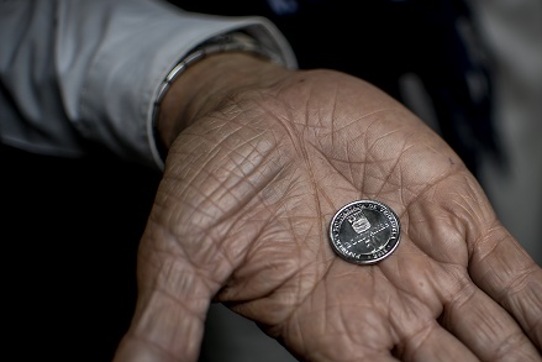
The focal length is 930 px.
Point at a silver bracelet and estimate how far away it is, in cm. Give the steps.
Position in the image: (195, 57)
Endpoints: (151, 116), (243, 32)
Span in the image = sqrt((243 - 151)**2 + (116 - 32)**2) = 125 px
Actual span ~ 4.9 cm
Depth = focal length * actual span / span in the image = 930 * 4.9 / 125 = 36.5 cm
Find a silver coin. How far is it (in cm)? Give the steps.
Position in the image: (364, 231)
Endpoints: (330, 237), (399, 226)
Span in the image = sqrt((399 - 330)**2 + (237 - 226)**2) = 70 px
Actual span ~ 2.4 cm
Depth = focal length * actual span / span in the image = 930 * 2.4 / 70 = 31.9 cm
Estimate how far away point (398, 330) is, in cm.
30.0
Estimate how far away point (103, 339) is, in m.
0.360
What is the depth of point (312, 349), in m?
0.295
